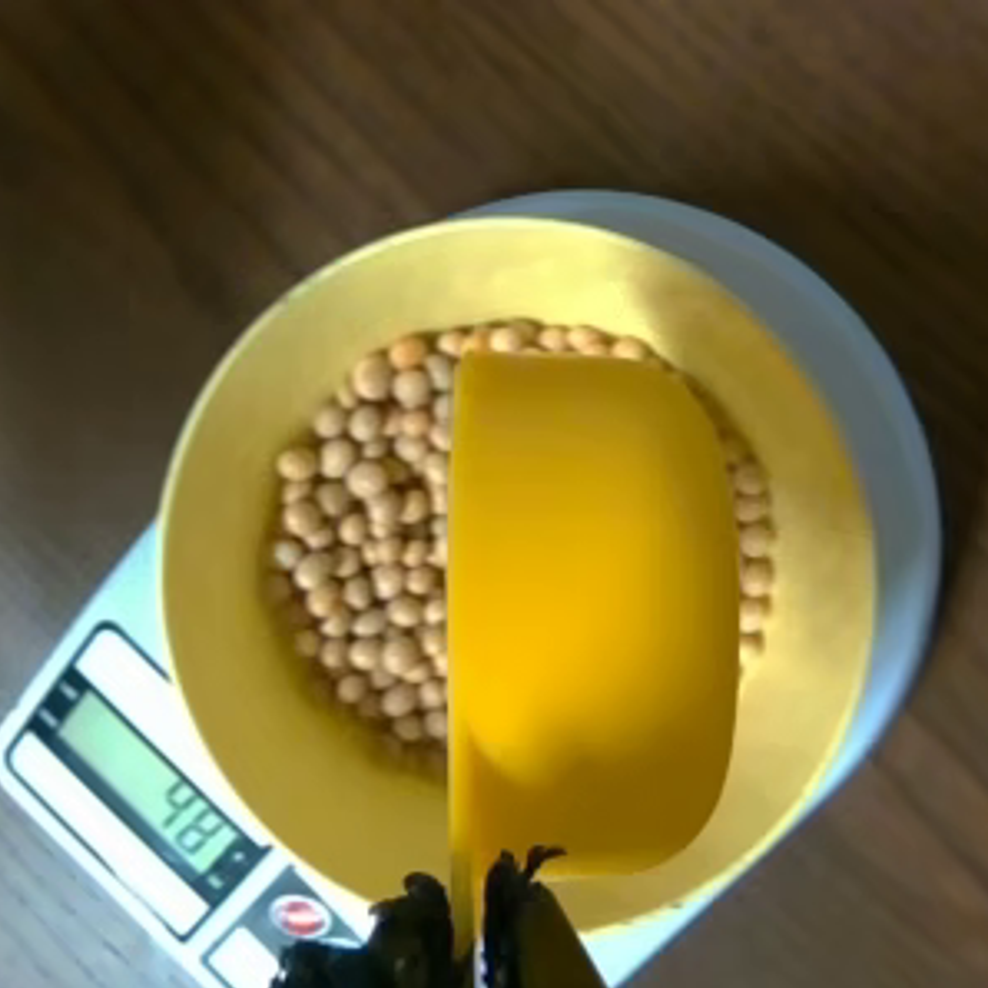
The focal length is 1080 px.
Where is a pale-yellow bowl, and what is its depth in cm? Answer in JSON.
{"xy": [349, 810], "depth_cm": 20.2}
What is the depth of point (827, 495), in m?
0.17
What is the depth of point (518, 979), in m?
0.07
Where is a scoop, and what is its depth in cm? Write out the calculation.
Location: (591, 515)
Edges: (593, 359), (593, 873)
Size in the image = 873 - 359 = 514 px
Physical size ≈ 5.7 cm
Depth = focal length * physical size / size in the image = 1080 * 5.7 / 514 = 12.0 cm
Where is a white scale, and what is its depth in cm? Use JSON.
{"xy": [104, 767], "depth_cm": 27.0}
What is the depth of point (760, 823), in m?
0.17
